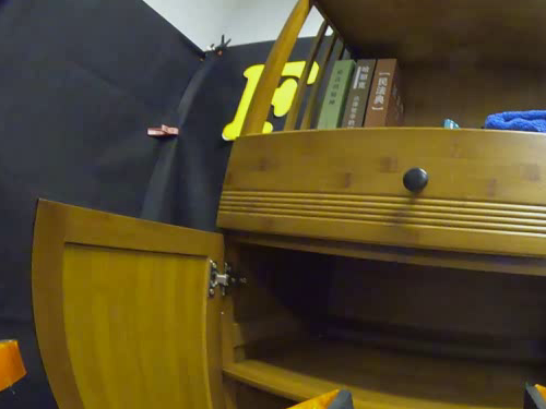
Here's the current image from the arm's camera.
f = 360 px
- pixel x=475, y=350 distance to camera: 56 cm
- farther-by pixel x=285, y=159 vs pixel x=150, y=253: 6 cm
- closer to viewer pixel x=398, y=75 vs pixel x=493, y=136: pixel x=493, y=136
